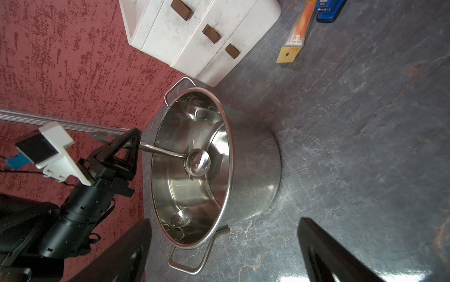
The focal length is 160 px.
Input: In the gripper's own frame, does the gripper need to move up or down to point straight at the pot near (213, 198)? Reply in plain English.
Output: In the gripper frame, pointing straight at the pot near (213, 198) requires the gripper to move down.
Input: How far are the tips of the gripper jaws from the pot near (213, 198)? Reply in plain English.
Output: From the end effector fingertips to the pot near (213, 198) it is 34.8 cm.
